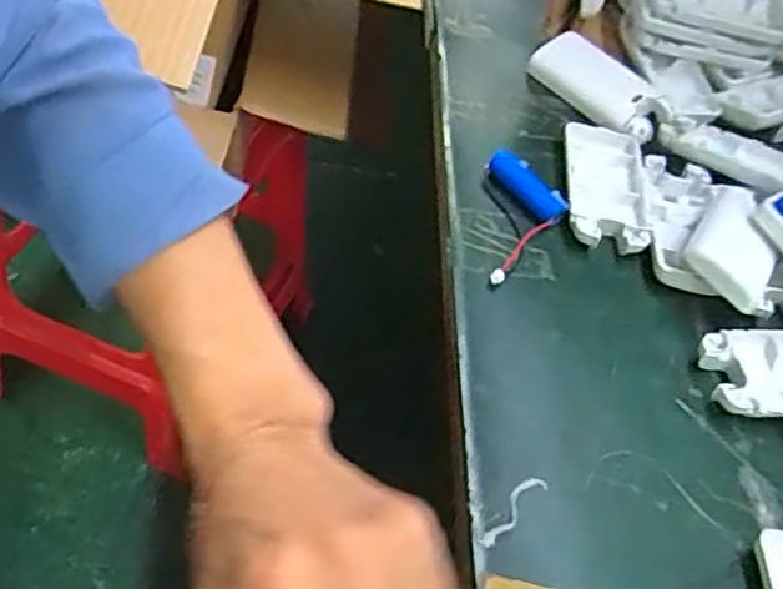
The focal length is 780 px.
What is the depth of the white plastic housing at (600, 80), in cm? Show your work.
Opposite edges: (533, 52), (653, 134)
True size: about 9.0 cm
Size in pixels = sqrt((653 - 533)^2 + (134 - 52)^2) = 145 px
Distance = focal length * true size / size in pixels = 780 * 9.0 / 145 = 48.4 cm
